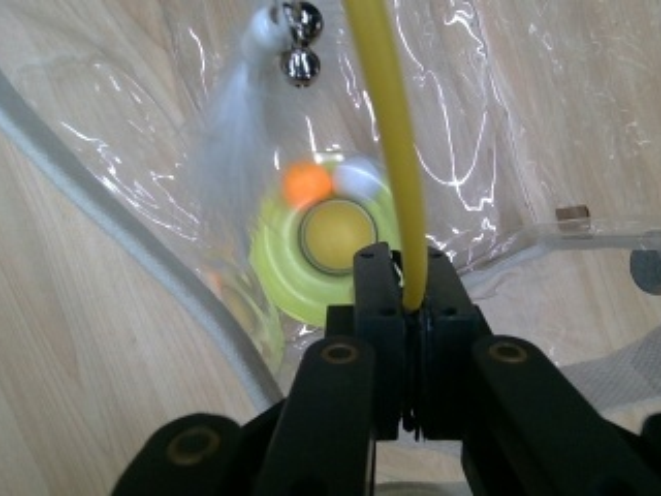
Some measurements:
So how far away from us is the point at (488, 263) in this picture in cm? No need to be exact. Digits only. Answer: 30
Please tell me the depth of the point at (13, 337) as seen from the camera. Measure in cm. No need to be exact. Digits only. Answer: 28
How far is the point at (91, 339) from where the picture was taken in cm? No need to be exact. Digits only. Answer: 28
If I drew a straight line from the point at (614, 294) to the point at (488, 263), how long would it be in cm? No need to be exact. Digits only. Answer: 10
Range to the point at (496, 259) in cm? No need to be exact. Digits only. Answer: 30
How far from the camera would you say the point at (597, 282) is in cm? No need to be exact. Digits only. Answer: 31
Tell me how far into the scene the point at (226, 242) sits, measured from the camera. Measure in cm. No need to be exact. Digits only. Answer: 29
